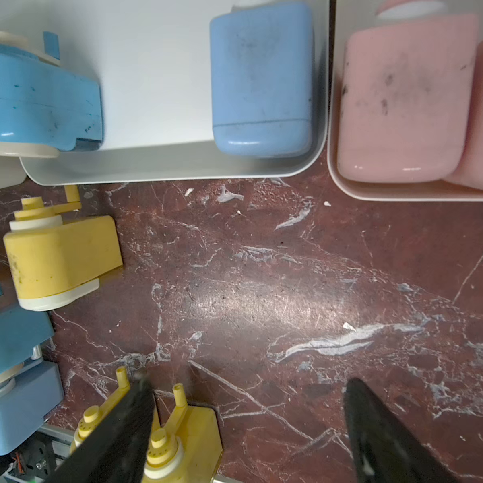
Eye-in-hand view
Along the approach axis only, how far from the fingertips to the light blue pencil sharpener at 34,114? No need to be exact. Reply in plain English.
About 15 cm.

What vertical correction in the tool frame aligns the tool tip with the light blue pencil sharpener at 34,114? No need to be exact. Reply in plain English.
It's 7 cm up in the gripper's frame.

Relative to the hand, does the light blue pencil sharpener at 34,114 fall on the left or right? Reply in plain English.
Left, no doubt.

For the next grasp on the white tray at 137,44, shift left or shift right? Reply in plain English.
The white tray at 137,44? left.

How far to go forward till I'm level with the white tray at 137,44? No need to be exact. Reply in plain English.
Around 21 cm to go.

